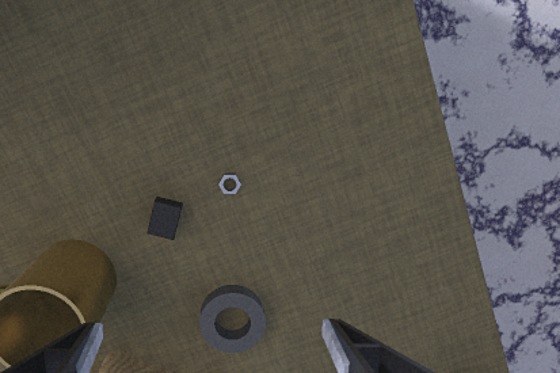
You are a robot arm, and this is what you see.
What would it take, sideways and vertically, for the arm to point at the roll of tape at (x=232, y=337)?
A. 1 inch right, then 6 inches down
B. 1 inch right, then 6 inches up
A. 1 inch right, then 6 inches down

am I lined up on the nut to within 2 inches
A. No
B. Yes
B. Yes

The spot at (x=418, y=42) and the block at (x=164, y=217), which one is more close to the robot fingers?
A. the block at (x=164, y=217)
B. the spot at (x=418, y=42)
A. the block at (x=164, y=217)

so is the mug left of the tool tip or what
A. Yes
B. No
A. Yes

remaining TCP advance to the roll of tape at (x=232, y=337)?
A. 11 inches
B. 20 inches
A. 11 inches

